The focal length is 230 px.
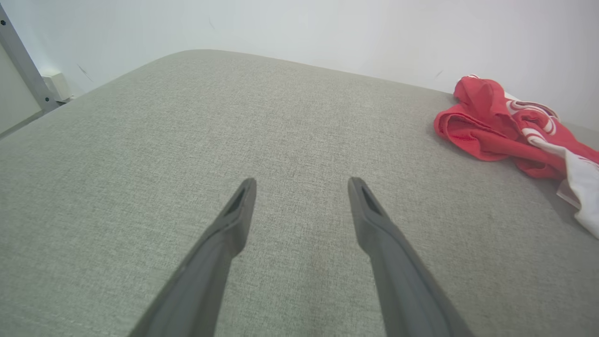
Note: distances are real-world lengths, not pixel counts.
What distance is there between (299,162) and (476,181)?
17.7cm

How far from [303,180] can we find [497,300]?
0.553 ft

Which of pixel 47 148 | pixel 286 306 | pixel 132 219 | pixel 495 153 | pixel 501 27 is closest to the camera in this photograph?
pixel 286 306

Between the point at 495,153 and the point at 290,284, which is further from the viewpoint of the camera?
the point at 495,153

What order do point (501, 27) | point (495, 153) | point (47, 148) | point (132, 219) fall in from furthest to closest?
point (501, 27) > point (495, 153) > point (47, 148) > point (132, 219)

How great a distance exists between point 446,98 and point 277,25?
40.9cm

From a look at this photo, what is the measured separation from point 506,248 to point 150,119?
0.357 meters

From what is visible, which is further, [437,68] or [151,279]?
[437,68]

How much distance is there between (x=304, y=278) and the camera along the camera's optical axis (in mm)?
152

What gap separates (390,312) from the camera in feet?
0.213

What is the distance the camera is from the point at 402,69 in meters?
0.566

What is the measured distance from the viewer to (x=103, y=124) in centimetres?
23.5

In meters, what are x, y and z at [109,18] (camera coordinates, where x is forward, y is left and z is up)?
(0.580, 0.496, 0.394)

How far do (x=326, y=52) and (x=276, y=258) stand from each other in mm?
544

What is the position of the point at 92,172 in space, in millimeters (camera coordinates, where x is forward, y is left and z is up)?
(191, 180, -3)

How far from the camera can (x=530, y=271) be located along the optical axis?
0.542 ft

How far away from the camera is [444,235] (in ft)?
0.590

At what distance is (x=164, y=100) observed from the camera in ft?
0.892

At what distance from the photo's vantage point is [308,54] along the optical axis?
577 millimetres

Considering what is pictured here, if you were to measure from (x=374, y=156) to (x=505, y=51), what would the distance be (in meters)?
0.547

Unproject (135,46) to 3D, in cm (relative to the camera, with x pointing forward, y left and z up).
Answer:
(61.8, 45.0, 33.4)

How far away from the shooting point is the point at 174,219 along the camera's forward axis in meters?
0.171

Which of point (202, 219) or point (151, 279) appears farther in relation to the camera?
point (202, 219)
